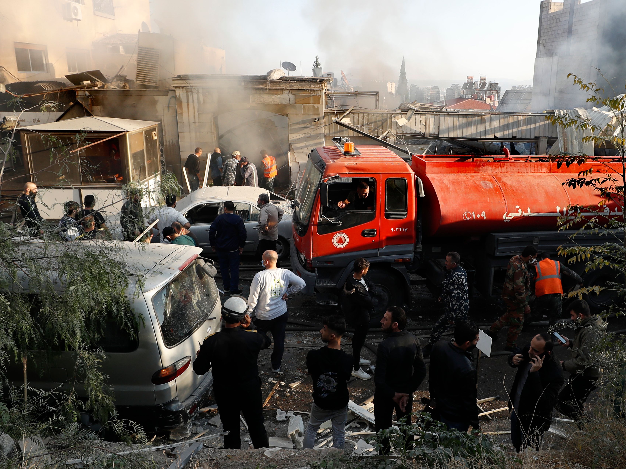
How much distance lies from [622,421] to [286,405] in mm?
3150

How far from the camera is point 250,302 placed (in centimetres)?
537

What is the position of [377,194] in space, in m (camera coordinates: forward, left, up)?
(6.51, -0.91, 0.56)

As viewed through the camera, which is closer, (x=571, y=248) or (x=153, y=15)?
(x=571, y=248)

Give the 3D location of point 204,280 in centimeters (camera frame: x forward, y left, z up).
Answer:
(499, 117, -49)

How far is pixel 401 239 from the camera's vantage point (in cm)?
664

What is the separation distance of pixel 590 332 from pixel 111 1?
3449cm

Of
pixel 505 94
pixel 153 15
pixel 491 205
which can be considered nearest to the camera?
pixel 491 205

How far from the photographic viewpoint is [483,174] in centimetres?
696

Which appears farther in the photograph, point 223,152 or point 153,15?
point 153,15

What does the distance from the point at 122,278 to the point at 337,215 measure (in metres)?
3.58

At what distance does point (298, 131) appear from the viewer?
14905mm

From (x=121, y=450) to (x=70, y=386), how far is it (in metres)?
0.91

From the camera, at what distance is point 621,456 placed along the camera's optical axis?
11.0 feet

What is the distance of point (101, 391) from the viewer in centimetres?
350

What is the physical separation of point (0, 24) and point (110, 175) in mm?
13933

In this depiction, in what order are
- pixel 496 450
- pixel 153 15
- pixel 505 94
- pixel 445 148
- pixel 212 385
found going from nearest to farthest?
pixel 496 450, pixel 212 385, pixel 445 148, pixel 153 15, pixel 505 94

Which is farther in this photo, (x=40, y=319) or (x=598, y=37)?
(x=598, y=37)

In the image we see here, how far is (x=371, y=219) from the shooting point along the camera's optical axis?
6.55m

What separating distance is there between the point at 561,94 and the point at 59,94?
3000 cm

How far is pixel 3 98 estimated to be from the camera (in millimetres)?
19450

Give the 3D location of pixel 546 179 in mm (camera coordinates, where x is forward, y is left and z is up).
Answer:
(6919, -3489, 814)

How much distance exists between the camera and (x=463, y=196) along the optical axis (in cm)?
655
